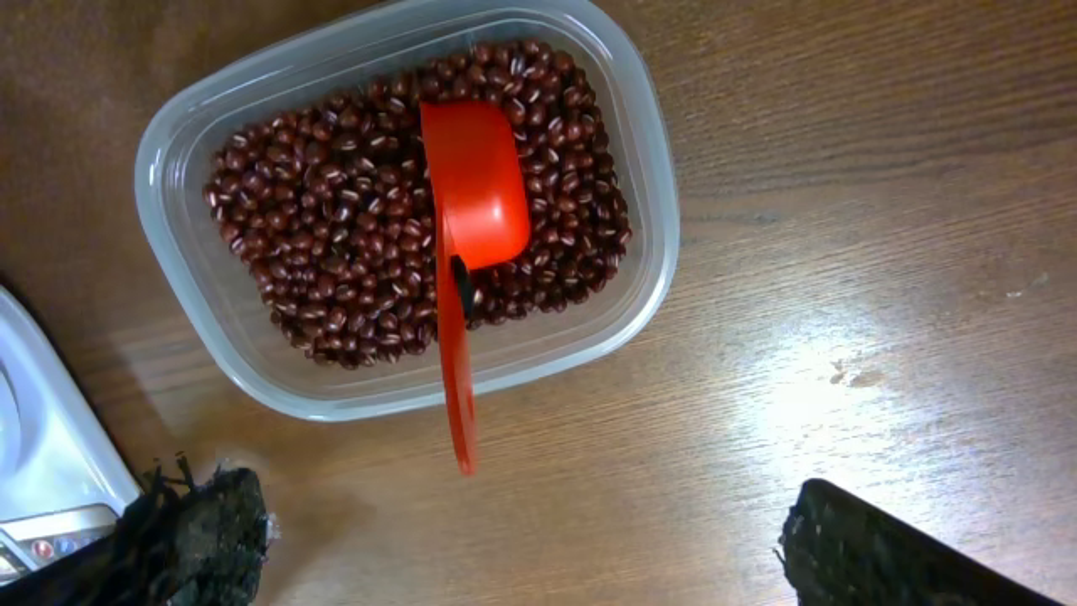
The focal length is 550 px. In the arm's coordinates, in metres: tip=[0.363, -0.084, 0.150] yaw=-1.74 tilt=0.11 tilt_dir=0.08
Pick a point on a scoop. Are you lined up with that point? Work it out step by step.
Scoop: pixel (477, 179)
Going straight down, the gripper lands at: (543, 301)
Gap right in the picture ≈ -0.020 m
Gap up in the picture ≈ 0.045 m
Picture right, in the arm's axes = (cos(yaw), sin(yaw)) = (cos(-1.74), sin(-1.74)) = (-0.168, -0.986)
Picture up, in the arm's axes = (-sin(yaw), cos(yaw)) = (0.986, -0.168)
Move = gap right · picture right + gap up · picture up = -0.020 · (-0.168, -0.986) + 0.045 · (0.986, -0.168) = (0.048, 0.012) m
New position = tip + move = (0.363, -0.084) + (0.048, 0.012) = (0.411, -0.072) m
Distance to move = √(0.048² + 0.012²) = 0.049 m
Lined up (within 0.02 m)? 0.049 ≥ 0.02, so no
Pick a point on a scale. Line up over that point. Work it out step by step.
Scale: pixel (69, 487)
Going straight down, the gripper lands at: (543, 301)
Gap right in the picture ≈ -0.238 m
Gap up in the picture ≈ -0.113 m
Picture right, in the arm's axes = (cos(yaw), sin(yaw)) = (cos(-1.74), sin(-1.74)) = (-0.168, -0.986)
Picture up, in the arm's axes = (-sin(yaw), cos(yaw)) = (0.986, -0.168)
Move = gap right · picture right + gap up · picture up = -0.238 · (-0.168, -0.986) + (-0.113) · (0.986, -0.168) = (-0.071, 0.254) m
New position = tip + move = (0.363, -0.084) + (-0.071, 0.254) = (0.292, 0.170) m
Distance to move = √((-0.071)² + 0.254²) = 0.264 m
Lined up before moving (within 0.02 m)? 0.264 ≥ 0.02, so no
